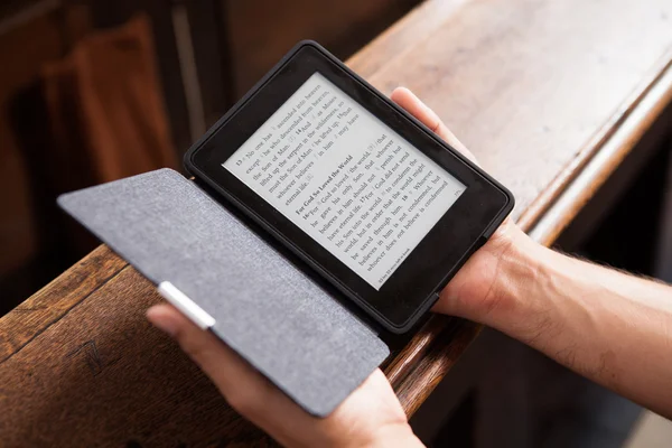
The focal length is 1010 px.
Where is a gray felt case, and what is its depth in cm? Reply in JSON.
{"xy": [235, 283], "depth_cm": 53.8}
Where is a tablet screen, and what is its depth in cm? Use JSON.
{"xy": [345, 179], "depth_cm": 60.9}
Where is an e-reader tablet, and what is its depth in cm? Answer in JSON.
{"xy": [351, 185], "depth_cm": 60.8}
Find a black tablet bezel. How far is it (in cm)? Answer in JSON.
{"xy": [431, 248], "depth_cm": 60.6}
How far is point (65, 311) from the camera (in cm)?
60.7
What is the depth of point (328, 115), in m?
0.620
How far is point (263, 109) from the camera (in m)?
0.615
